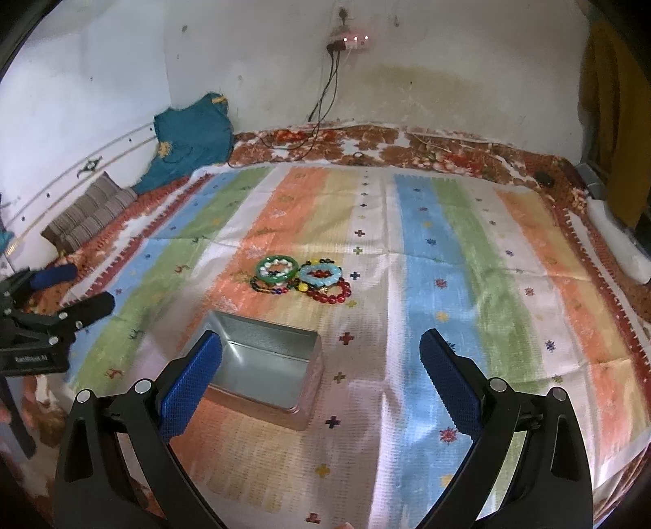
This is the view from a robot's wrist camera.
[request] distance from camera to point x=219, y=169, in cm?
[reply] About 81.9 cm
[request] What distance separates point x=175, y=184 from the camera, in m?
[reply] About 0.777 m
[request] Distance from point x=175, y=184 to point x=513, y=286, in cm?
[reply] About 104.4 cm
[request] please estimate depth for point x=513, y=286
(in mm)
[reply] About 353 mm
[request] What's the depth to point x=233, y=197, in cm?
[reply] About 62.8 cm
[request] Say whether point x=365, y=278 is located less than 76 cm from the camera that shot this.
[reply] Yep
